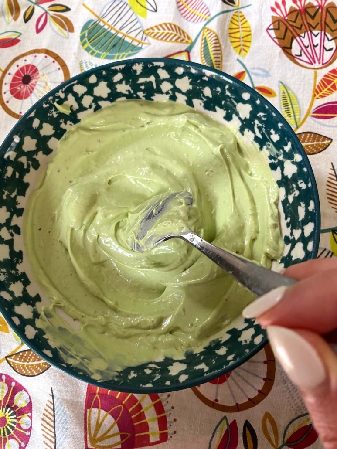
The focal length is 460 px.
Q: Need depth of the spoon handle at (240, 267) from the camera. (in cm) No need to be exact.
A: I'd say 21cm.
Q: please estimate depth for the green avocado crema at (165, 273)
(in cm) No need to be exact.
A: That's 28cm.
Q: Estimate the distance from the camera to the spot at pixel (221, 138). (in cm) No need to be exact.
A: Roughly 28cm.
Q: Camera distance of the spot at pixel (291, 100) in cm? No need to be exact.
A: It's roughly 30cm from the lens.
Q: What is the direct line distance between the green avocado crema at (165, 273) and the spoon handle at (240, 267) in cm? No need to be exact.
A: Looks like 8cm.
Q: What's the 3D distance the spot at pixel (221, 138) to the spot at pixel (291, 100) in cm? No need to be exact.
A: Somewhere around 6cm.
Q: Give the depth of the spot at pixel (94, 161) relative to the camera. (in cm) No need to be exact.
A: It's roughly 29cm from the lens.
